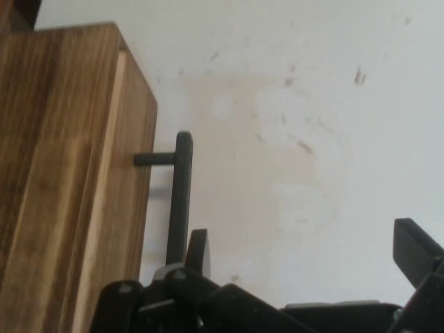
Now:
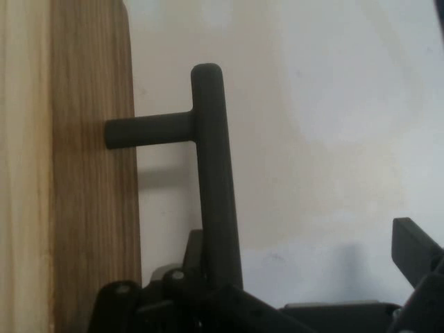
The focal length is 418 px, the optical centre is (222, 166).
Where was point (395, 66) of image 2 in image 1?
out of view
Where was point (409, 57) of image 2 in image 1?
out of view
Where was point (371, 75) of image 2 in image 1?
out of view
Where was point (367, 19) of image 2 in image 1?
out of view
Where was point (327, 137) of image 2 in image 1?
out of view
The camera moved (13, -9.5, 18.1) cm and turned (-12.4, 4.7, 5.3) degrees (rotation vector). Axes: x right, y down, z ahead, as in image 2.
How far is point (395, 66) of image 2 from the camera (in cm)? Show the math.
In image 1: out of view, so can't triangulate
Depth by eye ≈ 25.7 cm
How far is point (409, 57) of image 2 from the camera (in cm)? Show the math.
In image 1: out of view, so can't triangulate
Depth by eye ≈ 25.8 cm
